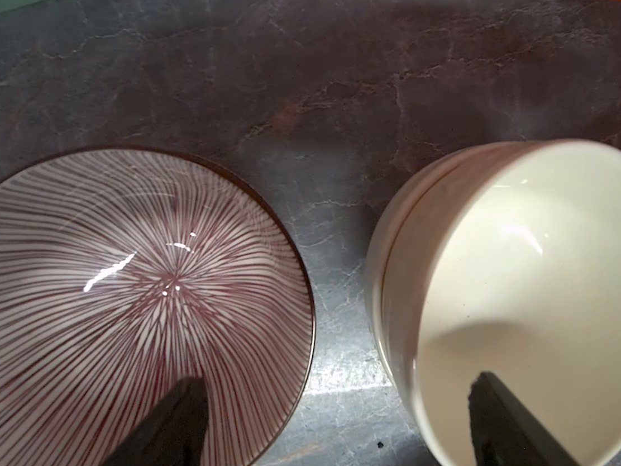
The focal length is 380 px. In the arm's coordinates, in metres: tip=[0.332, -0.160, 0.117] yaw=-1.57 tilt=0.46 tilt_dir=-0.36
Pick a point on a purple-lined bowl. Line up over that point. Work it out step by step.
Purple-lined bowl: at (112, 312)
Going straight down, the gripper lands at: (320, 335)
Error right in the picture ≈ -0.080 m
Error up in the picture ≈ -0.002 m
Picture right, in the arm's axes = (cos(yaw), sin(yaw)) = (cos(-1.57), sin(-1.57)) = (0.001, -1.000)
Picture up, in the arm's axes = (-sin(yaw), cos(yaw)) = (1.000, 0.001)
Move = error right · picture right + error up · picture up = -0.080 · (0.001, -1.000) + (-0.002) · (1.000, 0.001) = (-0.002, 0.080) m
Target = tip + move = (0.332, -0.160) + (-0.002, 0.080) = (0.330, -0.080) m
Distance to move = √((-0.002)² + 0.080²) = 0.080 m
Lined up before the move (within 0.02 m)? 0.080 ≥ 0.02, so no
